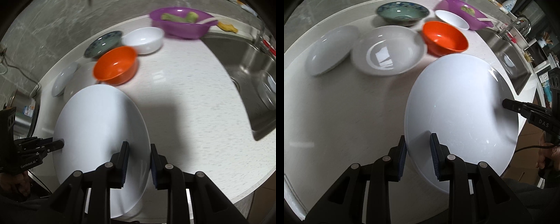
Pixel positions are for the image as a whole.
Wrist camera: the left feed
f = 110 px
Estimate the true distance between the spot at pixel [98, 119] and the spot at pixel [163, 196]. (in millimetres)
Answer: It comes to 166 millimetres.
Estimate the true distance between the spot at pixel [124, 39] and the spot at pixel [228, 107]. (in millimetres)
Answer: It comes to 294 millimetres.
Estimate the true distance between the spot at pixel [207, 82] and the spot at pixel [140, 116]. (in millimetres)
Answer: It comes to 168 millimetres.
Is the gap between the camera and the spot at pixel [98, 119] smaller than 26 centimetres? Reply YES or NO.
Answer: YES
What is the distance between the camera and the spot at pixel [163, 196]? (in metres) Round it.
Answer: Estimated at 0.14 metres.
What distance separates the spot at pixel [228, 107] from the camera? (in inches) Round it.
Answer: The depth is 6 inches.
